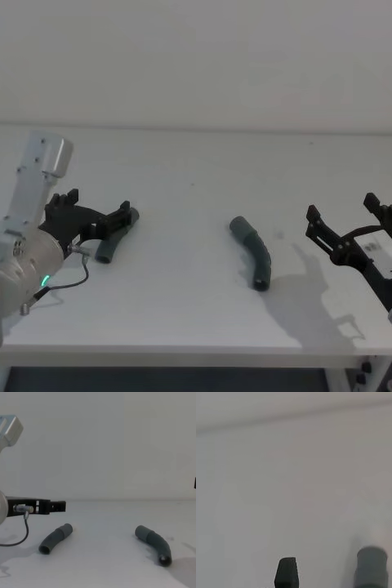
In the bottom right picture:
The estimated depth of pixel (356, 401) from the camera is 48.6 cm.
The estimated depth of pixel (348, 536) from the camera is 33.1 cm.
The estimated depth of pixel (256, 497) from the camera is 38.2 cm.
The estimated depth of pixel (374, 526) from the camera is 34.1 cm.
